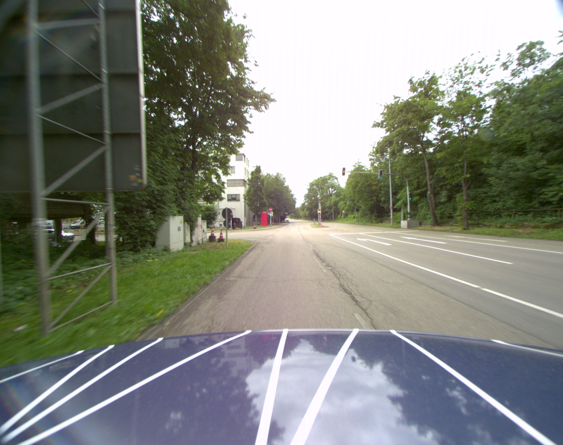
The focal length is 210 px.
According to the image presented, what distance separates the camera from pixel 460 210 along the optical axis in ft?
56.6

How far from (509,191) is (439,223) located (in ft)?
23.0

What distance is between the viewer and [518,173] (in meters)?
12.9

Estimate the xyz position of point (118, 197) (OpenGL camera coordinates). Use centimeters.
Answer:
(-273, 42, -357)

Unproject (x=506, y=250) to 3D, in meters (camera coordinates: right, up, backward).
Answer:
(9.91, -1.22, -8.95)

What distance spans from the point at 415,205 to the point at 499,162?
15124 millimetres

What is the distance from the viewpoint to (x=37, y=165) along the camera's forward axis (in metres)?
3.63

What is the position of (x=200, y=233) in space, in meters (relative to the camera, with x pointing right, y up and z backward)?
(-5.19, -0.71, -13.38)

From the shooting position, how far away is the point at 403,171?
92.2 ft

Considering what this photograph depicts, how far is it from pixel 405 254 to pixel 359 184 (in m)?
32.2

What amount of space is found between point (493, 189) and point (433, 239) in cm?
745

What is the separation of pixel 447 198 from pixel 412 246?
12.9m

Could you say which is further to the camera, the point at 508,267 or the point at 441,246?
the point at 441,246

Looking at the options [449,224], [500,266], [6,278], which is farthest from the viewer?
[449,224]

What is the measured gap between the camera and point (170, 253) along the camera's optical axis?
914 centimetres

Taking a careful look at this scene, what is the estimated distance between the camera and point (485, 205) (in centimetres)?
1648

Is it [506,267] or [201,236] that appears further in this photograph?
[201,236]

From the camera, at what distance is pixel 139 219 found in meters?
8.59

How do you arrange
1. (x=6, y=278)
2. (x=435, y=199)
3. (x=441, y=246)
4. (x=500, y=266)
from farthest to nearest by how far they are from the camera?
1. (x=435, y=199)
2. (x=441, y=246)
3. (x=500, y=266)
4. (x=6, y=278)

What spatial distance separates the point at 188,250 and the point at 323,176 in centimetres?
7098

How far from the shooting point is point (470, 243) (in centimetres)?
1143

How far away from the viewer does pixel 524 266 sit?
6.21 meters

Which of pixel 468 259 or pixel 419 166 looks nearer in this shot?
pixel 468 259
